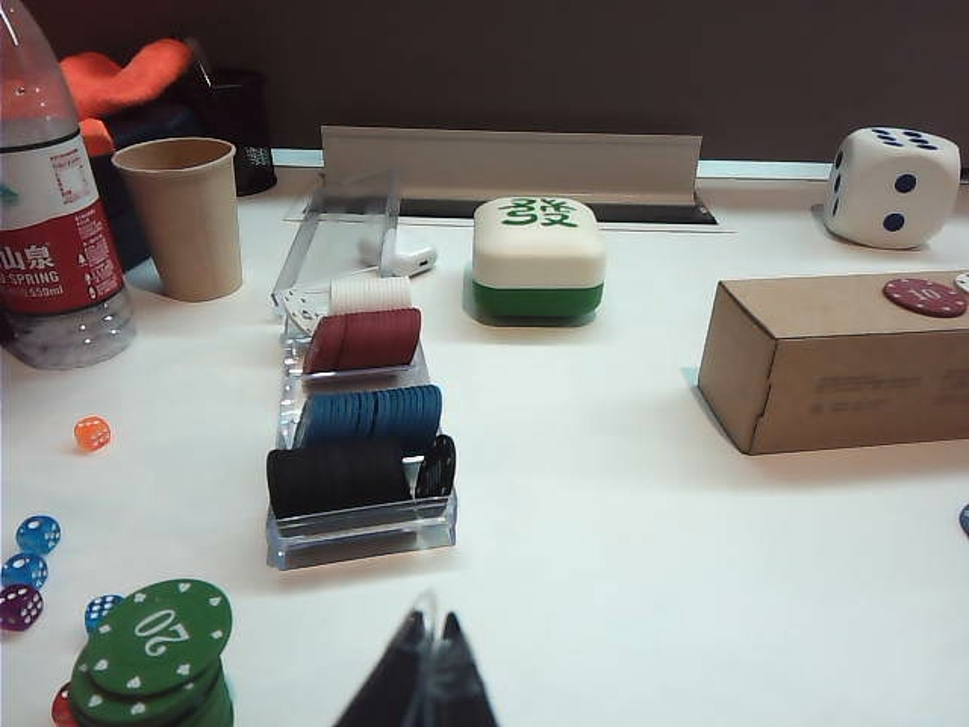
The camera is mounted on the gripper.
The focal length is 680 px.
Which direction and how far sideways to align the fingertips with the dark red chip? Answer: right by 22.0 cm
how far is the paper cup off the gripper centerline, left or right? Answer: left by 19.3 cm
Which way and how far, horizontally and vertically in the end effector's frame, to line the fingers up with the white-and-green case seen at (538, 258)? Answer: right by 3.1 cm, then down by 6.8 cm
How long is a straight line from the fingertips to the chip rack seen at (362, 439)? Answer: 20.6 cm
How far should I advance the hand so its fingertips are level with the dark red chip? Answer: 25.7 cm
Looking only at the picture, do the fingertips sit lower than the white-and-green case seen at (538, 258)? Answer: yes
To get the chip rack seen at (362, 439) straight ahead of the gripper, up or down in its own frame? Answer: down
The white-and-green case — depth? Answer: 42.4 cm
